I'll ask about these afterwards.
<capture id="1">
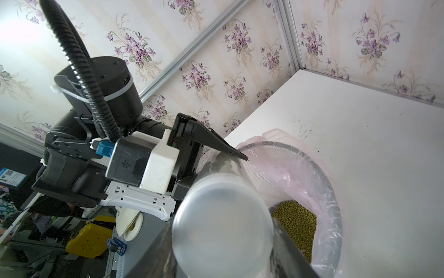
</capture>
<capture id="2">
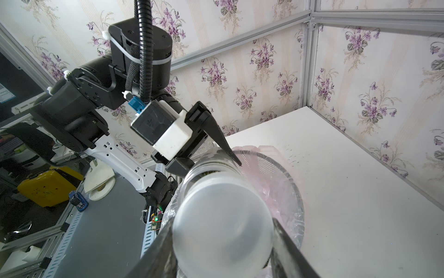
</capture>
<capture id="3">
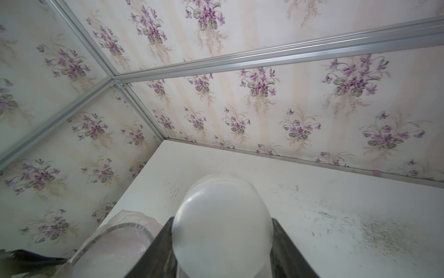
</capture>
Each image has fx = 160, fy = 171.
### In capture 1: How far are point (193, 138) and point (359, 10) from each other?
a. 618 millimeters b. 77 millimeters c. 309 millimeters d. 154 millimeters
a

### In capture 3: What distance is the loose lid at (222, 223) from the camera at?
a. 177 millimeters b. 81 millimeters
b

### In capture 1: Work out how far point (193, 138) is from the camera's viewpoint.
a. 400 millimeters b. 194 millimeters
b

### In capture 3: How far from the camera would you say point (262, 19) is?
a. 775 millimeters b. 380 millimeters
b

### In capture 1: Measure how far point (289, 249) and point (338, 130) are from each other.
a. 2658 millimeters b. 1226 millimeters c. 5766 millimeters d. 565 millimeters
d

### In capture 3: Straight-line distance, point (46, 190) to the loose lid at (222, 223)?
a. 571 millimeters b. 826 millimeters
b

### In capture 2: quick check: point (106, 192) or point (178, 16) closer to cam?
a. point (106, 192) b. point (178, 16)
b

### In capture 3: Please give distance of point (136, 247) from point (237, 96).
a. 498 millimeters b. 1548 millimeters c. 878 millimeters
a

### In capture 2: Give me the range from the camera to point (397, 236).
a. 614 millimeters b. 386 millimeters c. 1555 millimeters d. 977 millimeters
b

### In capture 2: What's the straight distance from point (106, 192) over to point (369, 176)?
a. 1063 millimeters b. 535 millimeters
a

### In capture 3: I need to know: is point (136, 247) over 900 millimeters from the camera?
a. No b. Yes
a

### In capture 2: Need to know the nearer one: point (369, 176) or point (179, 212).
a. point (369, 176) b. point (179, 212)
b

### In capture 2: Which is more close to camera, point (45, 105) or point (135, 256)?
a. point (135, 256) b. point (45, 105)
b

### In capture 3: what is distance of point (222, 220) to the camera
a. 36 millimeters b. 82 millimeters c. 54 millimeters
b

